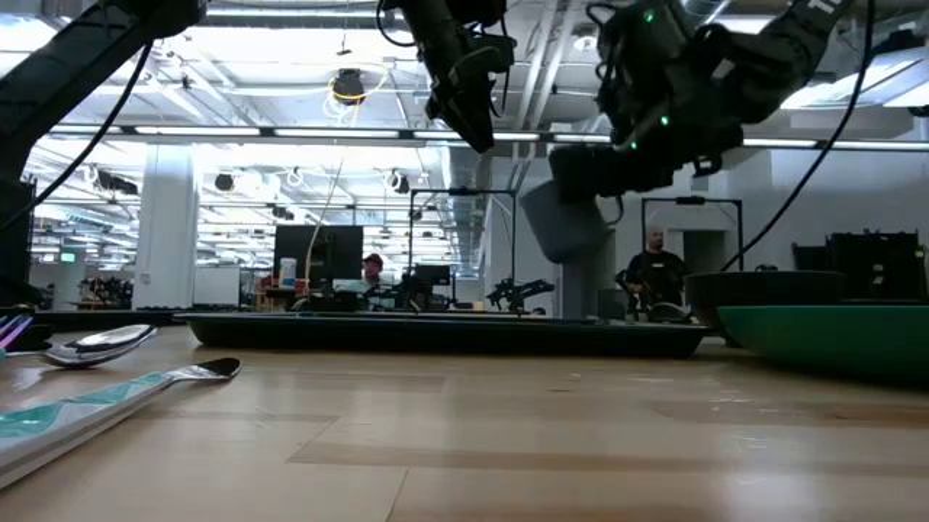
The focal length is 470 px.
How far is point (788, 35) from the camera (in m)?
0.38
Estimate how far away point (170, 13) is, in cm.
45.7
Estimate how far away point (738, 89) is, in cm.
39.7
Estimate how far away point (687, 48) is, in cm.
39.7
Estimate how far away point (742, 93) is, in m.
0.40
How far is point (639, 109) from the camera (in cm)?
47.6
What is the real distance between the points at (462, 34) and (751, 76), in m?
0.33
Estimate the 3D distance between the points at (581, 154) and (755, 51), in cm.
17.1
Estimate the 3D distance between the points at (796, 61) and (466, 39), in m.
0.35
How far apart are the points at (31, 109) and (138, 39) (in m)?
0.11
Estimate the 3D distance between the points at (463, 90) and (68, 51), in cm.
37.1
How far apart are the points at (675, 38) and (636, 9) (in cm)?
4.2
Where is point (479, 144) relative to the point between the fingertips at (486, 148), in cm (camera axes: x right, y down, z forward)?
-0.9, -0.9, 1.3
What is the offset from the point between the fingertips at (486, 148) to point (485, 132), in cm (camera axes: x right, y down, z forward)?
-0.3, -1.4, -2.6
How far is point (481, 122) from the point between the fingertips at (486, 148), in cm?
4.1
